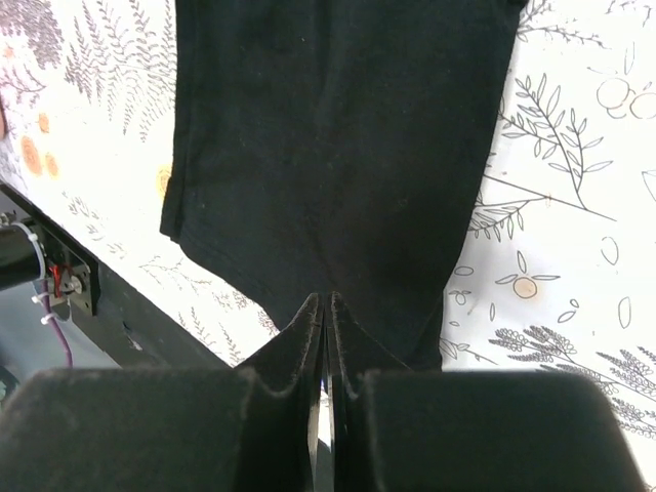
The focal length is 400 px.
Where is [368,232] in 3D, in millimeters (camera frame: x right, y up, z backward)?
(20, 9, -197)

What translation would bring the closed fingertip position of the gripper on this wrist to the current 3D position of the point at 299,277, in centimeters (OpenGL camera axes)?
(-1.5, 0.4, -8.4)

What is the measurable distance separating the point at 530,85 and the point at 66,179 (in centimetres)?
38.2

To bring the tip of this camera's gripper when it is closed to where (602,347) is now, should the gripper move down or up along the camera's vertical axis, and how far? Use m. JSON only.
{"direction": "down", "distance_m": 0.019}

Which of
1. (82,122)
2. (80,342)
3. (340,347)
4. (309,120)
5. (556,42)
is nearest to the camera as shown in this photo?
(340,347)

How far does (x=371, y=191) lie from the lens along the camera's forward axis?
0.189 metres

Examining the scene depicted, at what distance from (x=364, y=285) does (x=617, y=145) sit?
121 millimetres

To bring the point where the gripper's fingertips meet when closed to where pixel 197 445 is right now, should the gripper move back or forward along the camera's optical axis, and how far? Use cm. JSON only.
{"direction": "back", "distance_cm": 11.5}

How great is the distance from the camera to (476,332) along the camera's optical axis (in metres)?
0.185

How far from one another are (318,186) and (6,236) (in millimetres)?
370

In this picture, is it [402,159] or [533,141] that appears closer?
[533,141]

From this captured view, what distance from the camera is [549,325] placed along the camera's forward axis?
0.542 ft

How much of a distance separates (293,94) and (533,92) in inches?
4.22

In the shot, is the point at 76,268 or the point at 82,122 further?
the point at 76,268

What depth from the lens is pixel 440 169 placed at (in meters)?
0.168

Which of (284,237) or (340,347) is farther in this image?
(284,237)

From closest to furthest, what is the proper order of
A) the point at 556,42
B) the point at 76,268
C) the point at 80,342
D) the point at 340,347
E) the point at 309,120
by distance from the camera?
the point at 340,347 < the point at 556,42 < the point at 309,120 < the point at 76,268 < the point at 80,342

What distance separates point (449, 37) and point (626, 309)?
11.9 centimetres

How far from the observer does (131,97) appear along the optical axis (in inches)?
10.78

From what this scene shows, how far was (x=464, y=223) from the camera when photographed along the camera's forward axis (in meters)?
0.171

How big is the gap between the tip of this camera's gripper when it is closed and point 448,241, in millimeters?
66

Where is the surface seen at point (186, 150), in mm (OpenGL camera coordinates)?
(-91, 64, -256)

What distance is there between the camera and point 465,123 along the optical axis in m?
0.155

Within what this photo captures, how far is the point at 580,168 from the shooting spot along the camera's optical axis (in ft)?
0.469

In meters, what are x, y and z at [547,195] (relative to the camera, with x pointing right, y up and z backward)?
(0.083, 0.021, -0.151)

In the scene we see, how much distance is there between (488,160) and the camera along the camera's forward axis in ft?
0.523

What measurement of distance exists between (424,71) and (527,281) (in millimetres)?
93
